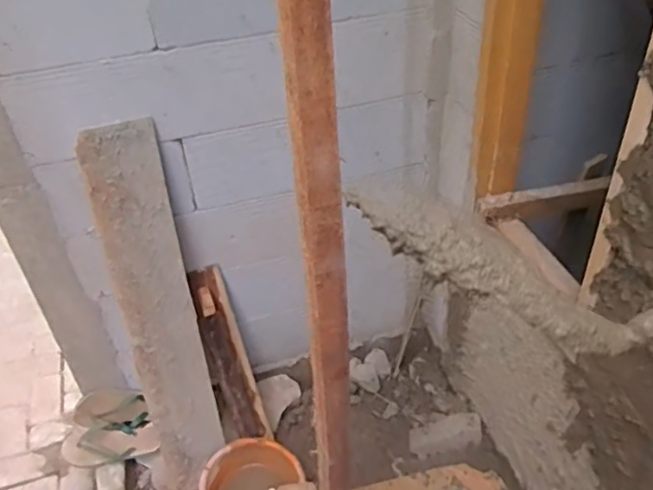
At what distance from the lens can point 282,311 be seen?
183.3 cm

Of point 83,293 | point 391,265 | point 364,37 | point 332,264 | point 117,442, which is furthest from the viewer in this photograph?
point 391,265

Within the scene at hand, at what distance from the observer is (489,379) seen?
1648 mm

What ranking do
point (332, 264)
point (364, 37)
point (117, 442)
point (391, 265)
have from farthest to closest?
point (391, 265), point (117, 442), point (364, 37), point (332, 264)

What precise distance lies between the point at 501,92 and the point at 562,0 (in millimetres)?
431

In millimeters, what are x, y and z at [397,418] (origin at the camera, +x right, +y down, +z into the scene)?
(218, 531, 1873)

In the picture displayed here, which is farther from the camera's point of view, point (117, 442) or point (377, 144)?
point (117, 442)

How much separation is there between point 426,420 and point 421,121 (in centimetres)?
89.1

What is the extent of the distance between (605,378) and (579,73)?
90.9 centimetres

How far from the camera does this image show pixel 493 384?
1621mm

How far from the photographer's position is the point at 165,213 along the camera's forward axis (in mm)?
1406

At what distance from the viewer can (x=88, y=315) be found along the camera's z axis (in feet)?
5.176

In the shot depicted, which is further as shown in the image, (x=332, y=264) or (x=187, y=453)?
(x=187, y=453)

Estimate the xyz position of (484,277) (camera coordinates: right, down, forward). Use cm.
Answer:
(7.2, 1.5, 28.0)

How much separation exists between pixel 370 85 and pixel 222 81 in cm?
34.8

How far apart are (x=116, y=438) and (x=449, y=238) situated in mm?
1674

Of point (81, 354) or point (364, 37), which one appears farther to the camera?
point (81, 354)

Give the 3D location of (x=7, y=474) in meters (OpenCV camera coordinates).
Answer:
(-1.001, 0.718, 1.898)

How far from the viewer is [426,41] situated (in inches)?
56.64

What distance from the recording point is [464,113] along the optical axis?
156.0 centimetres

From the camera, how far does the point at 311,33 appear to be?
20.34 inches

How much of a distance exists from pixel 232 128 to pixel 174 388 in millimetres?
668

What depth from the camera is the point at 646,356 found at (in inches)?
38.15
